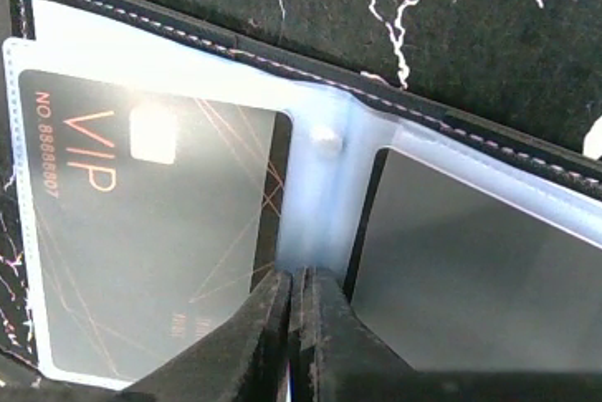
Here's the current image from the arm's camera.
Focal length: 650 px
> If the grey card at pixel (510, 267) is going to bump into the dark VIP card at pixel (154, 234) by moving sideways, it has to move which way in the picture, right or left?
left
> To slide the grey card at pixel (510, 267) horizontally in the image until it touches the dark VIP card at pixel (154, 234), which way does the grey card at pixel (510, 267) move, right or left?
left
